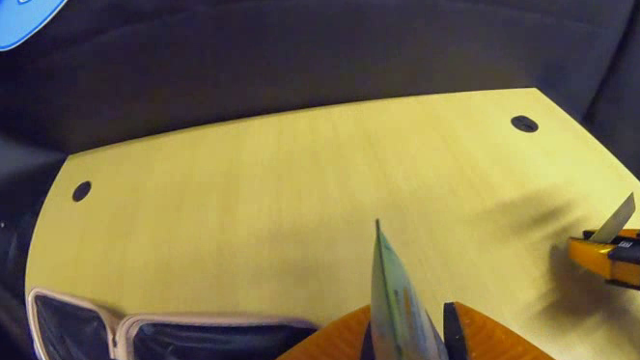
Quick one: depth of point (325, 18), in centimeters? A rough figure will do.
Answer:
Maybe 38 centimeters.
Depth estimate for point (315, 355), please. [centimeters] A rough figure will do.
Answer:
Approximately 9 centimeters.
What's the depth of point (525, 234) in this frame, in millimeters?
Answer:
325 millimeters from the camera.
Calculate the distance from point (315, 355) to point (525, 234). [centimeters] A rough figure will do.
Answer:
Around 35 centimeters.
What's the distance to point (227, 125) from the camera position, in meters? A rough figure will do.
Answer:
The camera is 0.54 meters from point (227, 125).
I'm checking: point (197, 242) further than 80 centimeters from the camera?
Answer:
No.
